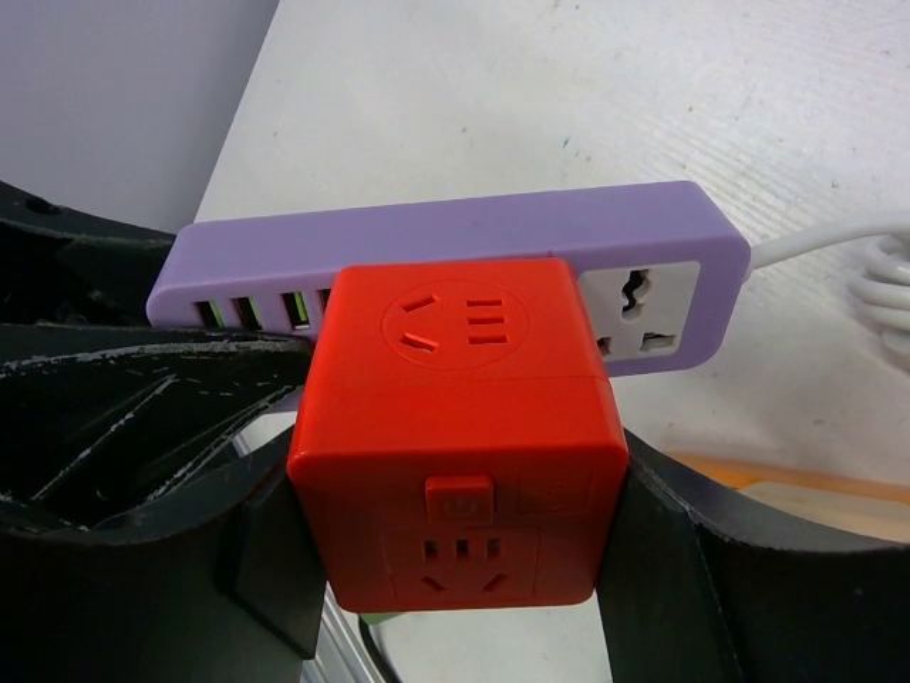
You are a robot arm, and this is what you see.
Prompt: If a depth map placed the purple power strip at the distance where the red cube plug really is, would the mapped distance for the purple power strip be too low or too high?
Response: Too low.

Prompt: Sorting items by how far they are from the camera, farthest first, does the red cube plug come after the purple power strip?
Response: Yes.

